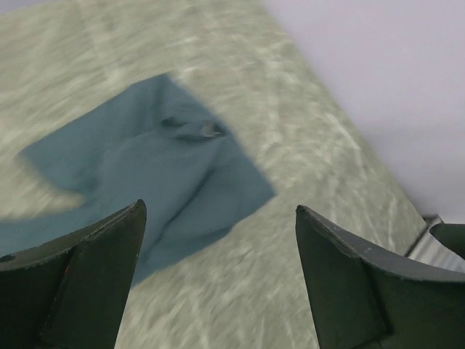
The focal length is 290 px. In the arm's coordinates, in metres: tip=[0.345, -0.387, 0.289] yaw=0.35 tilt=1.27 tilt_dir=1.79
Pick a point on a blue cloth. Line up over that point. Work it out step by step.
Blue cloth: pixel (152, 145)
Spot straight below the gripper: (155, 253)
Error right in the image ~ -0.018 m
Error up in the image ~ 0.159 m
Image right, in the arm's axes = (cos(yaw), sin(yaw)) = (cos(0.35), sin(0.35)) = (0.939, 0.343)
Image up, in the arm's axes = (-sin(yaw), cos(yaw)) = (-0.343, 0.939)
Move = error right * image right + error up * image up = -0.018 * (0.939, 0.343) + 0.159 * (-0.343, 0.939) = (-0.071, 0.143) m
Target = tip + move = (0.345, -0.387) + (-0.071, 0.143) = (0.274, -0.244) m
Length of the move = sqrt((-0.071)**2 + 0.143**2) = 0.160 m
Lined up already (within 0.02 m)? 0.160 >= 0.02, so no
